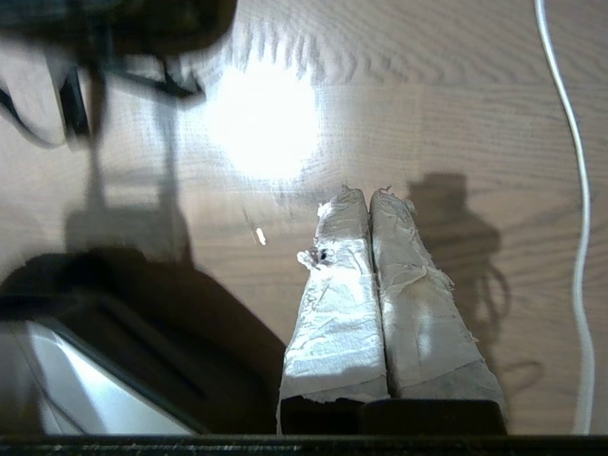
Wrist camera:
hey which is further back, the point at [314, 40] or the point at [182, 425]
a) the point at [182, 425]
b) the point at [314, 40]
b

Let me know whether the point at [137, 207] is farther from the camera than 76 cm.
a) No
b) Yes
a

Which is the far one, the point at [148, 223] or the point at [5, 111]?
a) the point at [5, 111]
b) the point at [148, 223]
b

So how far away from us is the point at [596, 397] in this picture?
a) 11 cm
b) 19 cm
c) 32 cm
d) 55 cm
d

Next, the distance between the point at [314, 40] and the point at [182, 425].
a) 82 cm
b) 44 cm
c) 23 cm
b

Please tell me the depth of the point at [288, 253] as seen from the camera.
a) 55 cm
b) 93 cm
a

